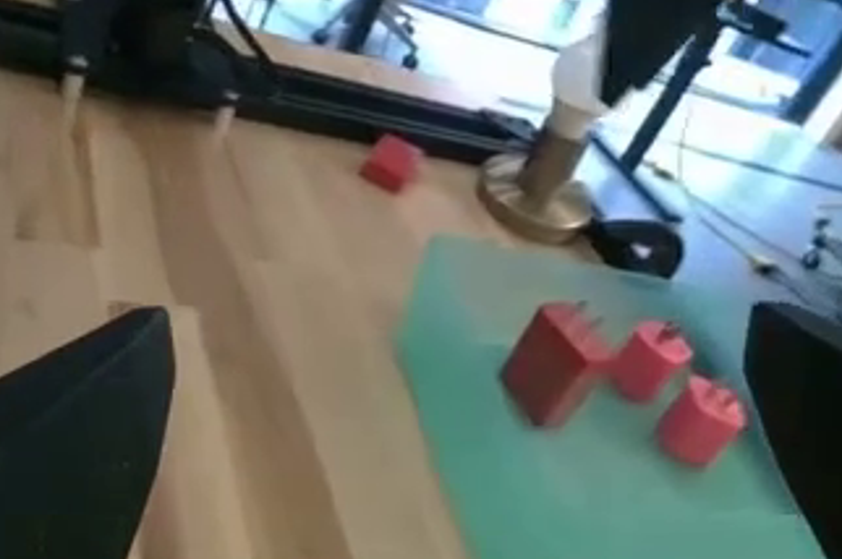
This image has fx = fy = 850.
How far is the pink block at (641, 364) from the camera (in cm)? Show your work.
True size ≈ 5.4 cm
Edge pixels: (617, 389), (676, 330)
Apparent size = √((676 − 617)² + (389 − 330)²) = 83 px
Depth = focal length × true size ÷ apparent size = 850 × 5.4 ÷ 83 = 55.3 cm
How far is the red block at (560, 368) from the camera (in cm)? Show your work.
True size ≈ 4.6 cm
Edge pixels: (519, 341), (589, 388)
Apparent size = √((589 − 519)² + (388 − 341)²) = 84 px
Depth = focal length × true size ÷ apparent size = 850 × 4.6 ÷ 84 = 46.5 cm
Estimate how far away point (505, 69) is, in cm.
344.5
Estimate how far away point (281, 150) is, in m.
0.628
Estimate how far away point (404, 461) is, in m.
0.416
